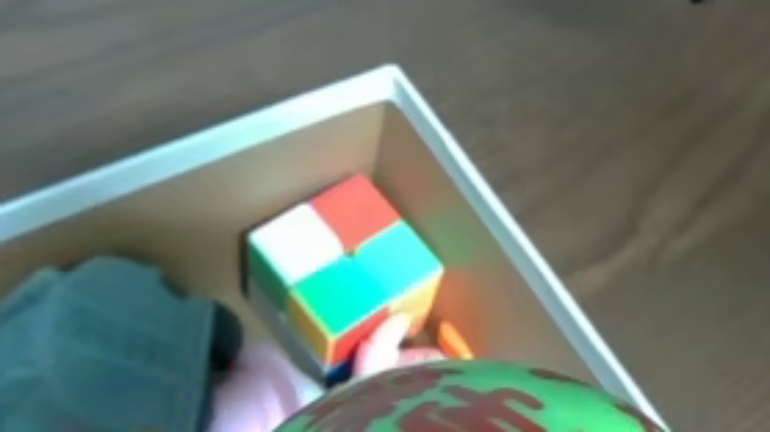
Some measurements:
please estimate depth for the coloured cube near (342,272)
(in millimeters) 303 mm
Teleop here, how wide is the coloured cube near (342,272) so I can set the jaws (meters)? 0.055 m
